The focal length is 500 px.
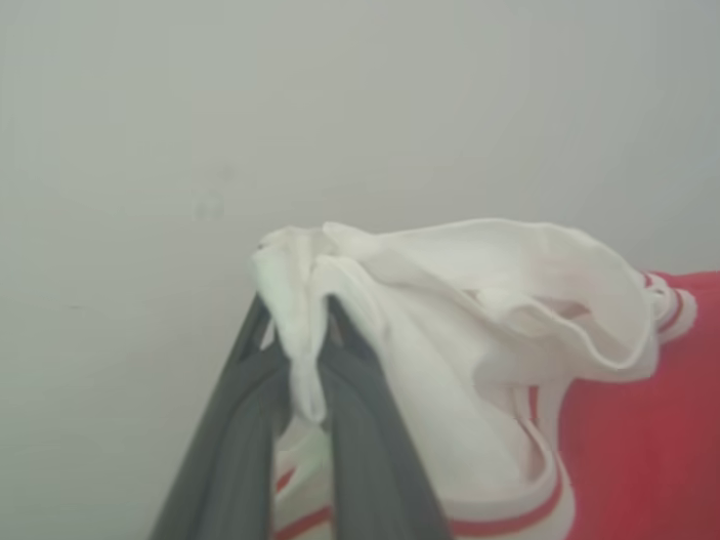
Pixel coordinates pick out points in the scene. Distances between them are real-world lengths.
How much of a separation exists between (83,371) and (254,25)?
0.312 meters

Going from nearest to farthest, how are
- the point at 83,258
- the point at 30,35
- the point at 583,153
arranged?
the point at 30,35 < the point at 83,258 < the point at 583,153

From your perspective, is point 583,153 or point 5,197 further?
point 583,153

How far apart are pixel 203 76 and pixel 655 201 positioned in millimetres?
423

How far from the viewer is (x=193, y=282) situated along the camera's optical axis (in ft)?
1.319

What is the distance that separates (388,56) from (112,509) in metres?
0.464

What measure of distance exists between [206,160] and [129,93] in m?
0.069

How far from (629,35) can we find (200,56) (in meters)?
0.354

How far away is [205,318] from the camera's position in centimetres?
41.7

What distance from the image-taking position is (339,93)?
37.4 centimetres

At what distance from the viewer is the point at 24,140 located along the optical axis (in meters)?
0.328

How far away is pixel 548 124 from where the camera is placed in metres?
0.430

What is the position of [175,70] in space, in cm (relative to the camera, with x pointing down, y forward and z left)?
(-14.0, 33.6, 12.9)

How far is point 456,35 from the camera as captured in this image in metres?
0.386

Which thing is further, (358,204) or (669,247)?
(669,247)

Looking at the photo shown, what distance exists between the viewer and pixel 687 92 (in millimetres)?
457

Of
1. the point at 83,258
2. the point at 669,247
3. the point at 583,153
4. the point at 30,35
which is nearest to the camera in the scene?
the point at 30,35

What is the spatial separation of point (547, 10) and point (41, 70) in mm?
381

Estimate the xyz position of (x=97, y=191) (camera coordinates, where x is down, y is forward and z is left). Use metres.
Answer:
(-0.059, 0.355, 0.194)

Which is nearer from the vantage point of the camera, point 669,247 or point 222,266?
point 222,266

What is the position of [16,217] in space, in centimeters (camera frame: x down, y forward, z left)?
(-3.8, 34.7, 25.2)

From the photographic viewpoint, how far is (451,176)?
1.388 ft

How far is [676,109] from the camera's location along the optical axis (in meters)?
0.459
